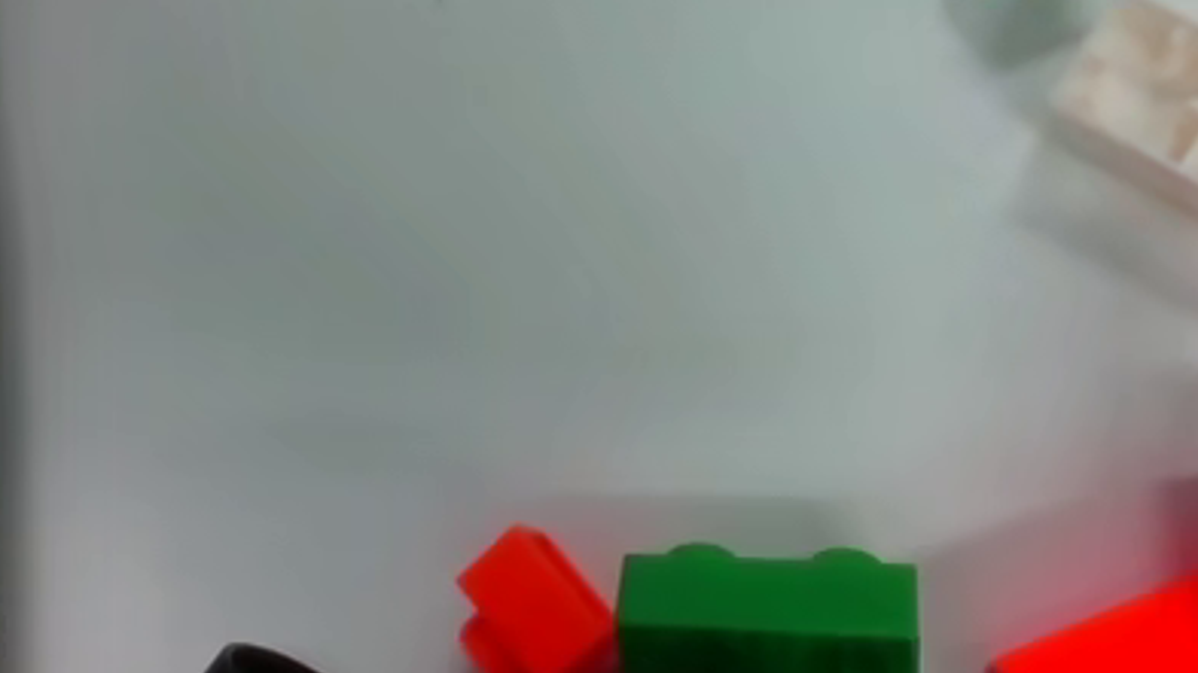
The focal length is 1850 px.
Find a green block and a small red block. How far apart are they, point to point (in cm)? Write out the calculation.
Green block: pixel (769, 625), depth ≈ 19.1 cm
Small red block: pixel (531, 607), depth ≈ 19.9 cm
Offset across the image ≈ 2.4 cm
Depth offset = 19.9 - 19.1 = 0.8 cm
Total distance = √(offset across the image² + depth offset²) = √(2.4² + 0.8²) = 2.5 cm
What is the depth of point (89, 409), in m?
0.226
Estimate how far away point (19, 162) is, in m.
0.234
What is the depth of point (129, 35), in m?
0.235
